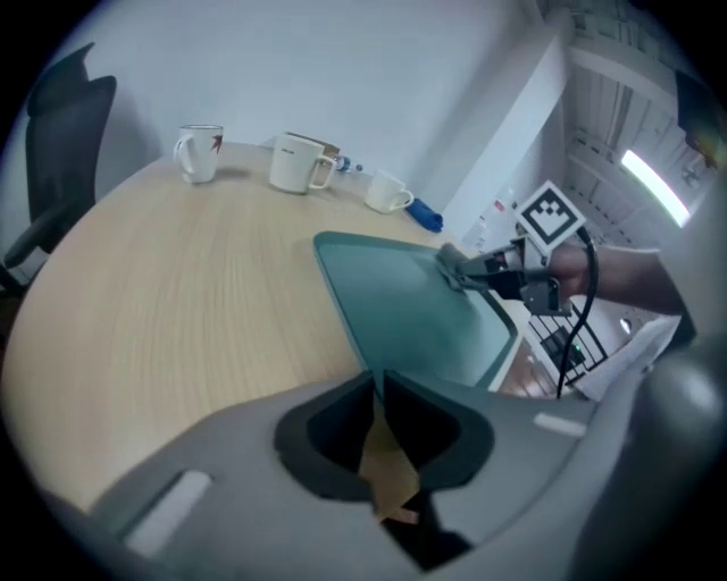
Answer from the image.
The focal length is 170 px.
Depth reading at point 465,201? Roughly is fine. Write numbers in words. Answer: one thousand thirty-one millimetres
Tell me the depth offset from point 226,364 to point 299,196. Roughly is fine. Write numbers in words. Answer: two hundred nine millimetres
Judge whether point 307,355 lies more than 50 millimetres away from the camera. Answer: yep
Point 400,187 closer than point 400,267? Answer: nope
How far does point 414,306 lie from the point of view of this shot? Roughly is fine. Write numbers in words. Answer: two hundred five millimetres
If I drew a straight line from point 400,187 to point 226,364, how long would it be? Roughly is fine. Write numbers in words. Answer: four hundred forty-nine millimetres
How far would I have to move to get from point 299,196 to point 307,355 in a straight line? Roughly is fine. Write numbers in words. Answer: three hundred one millimetres
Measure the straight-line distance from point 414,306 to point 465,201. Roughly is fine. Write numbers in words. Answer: one thousand two hundred nineteen millimetres
